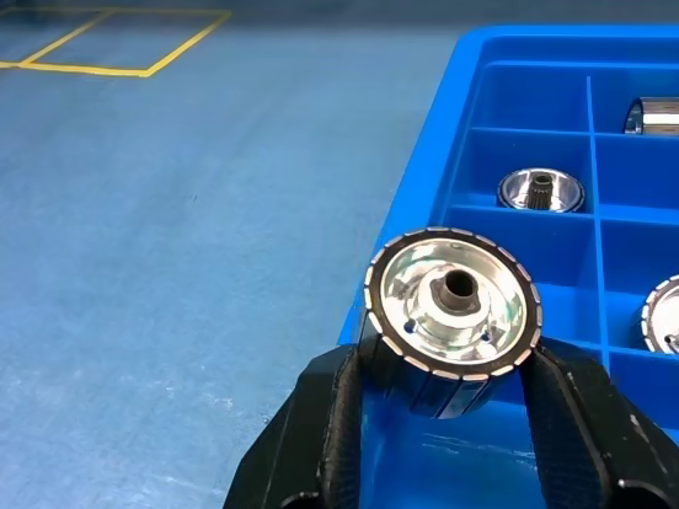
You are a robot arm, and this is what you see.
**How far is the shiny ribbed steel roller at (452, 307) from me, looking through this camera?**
Approximately 0.097 m.

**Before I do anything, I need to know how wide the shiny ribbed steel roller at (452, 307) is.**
Approximately 0.035 m.

